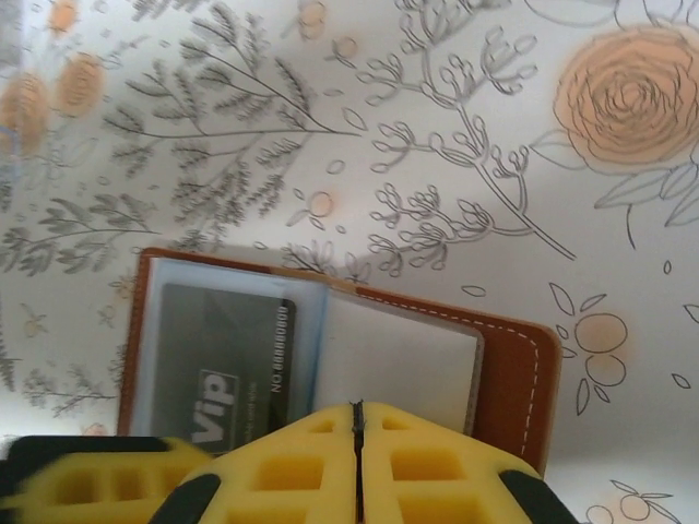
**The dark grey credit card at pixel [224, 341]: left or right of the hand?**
Left

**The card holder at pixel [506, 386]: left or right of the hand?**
Right

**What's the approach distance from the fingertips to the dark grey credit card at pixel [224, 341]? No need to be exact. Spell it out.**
Five centimetres

